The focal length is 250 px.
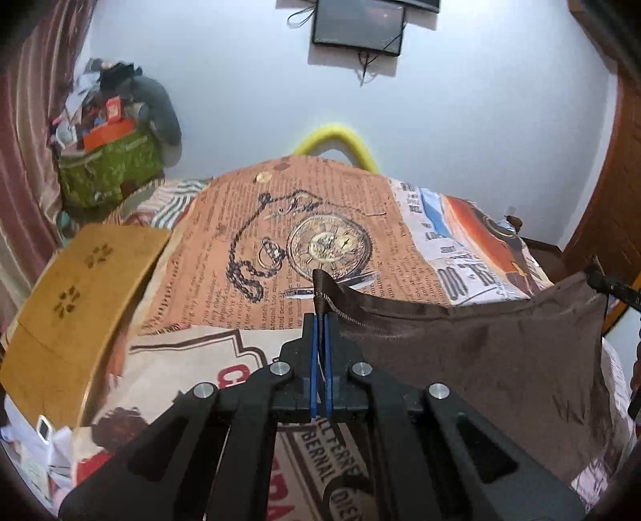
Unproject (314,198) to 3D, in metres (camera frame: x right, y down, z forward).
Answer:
(-0.013, -0.110, 0.445)

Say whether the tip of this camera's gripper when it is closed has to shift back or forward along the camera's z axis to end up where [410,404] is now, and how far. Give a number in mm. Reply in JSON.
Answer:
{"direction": "back", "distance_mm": 69}

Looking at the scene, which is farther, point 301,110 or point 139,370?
point 301,110

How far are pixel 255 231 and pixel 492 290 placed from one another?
1.219ft

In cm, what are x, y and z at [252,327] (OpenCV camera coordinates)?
(-8.3, 8.3, 28.2)

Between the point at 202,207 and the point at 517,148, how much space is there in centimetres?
164.4

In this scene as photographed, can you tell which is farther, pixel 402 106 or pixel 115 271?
pixel 402 106

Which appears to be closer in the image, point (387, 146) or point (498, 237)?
point (498, 237)

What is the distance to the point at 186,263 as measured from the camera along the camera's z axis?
1.109ft

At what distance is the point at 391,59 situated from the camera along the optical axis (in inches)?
32.81

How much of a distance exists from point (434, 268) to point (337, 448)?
277 millimetres

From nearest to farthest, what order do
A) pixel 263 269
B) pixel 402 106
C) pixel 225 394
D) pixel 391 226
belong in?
pixel 225 394 < pixel 263 269 < pixel 391 226 < pixel 402 106

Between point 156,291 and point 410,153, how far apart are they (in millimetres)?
1264

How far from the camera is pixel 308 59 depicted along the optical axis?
860 millimetres

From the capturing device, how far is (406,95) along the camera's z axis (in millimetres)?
951

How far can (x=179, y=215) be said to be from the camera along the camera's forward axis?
550 mm

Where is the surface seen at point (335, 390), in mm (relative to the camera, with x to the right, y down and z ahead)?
(4, 41, 70)

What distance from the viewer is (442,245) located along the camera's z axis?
0.39 meters

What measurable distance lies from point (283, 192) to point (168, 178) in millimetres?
1255

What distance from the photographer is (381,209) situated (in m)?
0.46

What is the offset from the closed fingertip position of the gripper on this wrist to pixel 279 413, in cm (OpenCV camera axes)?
(-1.2, 1.2, -6.8)

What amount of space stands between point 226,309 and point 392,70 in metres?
1.20

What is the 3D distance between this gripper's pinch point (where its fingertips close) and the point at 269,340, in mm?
159

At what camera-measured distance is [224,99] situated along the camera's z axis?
0.98 meters

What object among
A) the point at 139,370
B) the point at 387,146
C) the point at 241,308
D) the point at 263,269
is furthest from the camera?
the point at 387,146

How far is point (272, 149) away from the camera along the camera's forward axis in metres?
1.17

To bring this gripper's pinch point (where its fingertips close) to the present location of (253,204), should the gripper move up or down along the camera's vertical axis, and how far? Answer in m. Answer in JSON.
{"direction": "up", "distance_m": 0.131}
